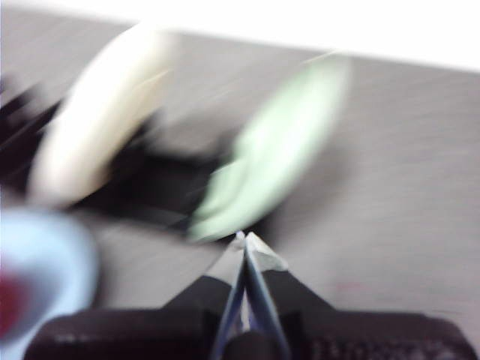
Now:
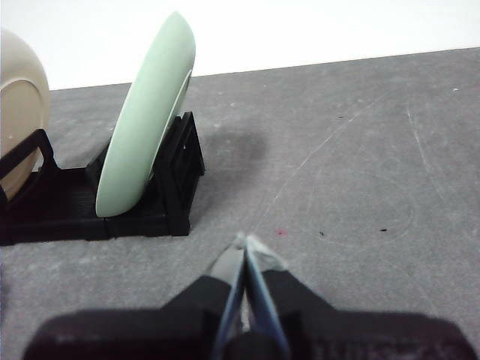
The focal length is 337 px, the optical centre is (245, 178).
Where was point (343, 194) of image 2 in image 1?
[419, 257]
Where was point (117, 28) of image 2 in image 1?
out of view
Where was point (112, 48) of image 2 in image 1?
out of view
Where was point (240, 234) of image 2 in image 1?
[315, 274]
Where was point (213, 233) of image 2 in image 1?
[290, 265]
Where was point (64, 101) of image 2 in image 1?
hidden
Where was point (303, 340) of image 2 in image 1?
on the gripper
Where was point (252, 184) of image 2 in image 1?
[331, 216]
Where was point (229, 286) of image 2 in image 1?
on the gripper
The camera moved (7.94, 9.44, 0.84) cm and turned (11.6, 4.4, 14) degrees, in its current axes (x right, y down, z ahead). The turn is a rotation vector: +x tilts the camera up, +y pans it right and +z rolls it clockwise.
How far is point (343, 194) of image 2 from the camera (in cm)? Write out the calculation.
Match in image 1: (419, 257)
Lens distortion: small
Corrected for the turn = (419, 257) rotated by (-11.6, -4.4, -14) degrees = (419, 285)
Shift in y = 285 - 194 = 91 px
Pixels from centre = 285 - 178 = 107 px
Depth = (focal length × move down - pixels from centre × move ahead) / shift = (337 × 9.44 - 107 × 0.84) / 91 = (3181.28 - 89.88) / 91 = 3091.4 / 91 = 34.0 cm
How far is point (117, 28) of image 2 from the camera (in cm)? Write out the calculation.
Match in image 1: out of view, so can't triangulate
Estimated depth ≈ 70.5 cm
